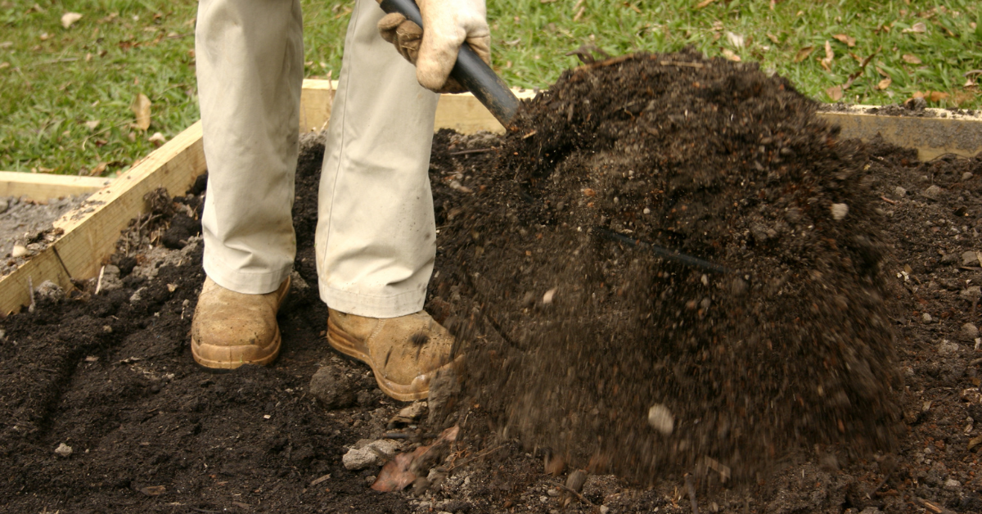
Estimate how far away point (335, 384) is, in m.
2.25
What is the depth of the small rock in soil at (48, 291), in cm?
257.8
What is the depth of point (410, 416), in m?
2.20
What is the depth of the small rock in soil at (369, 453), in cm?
201.6
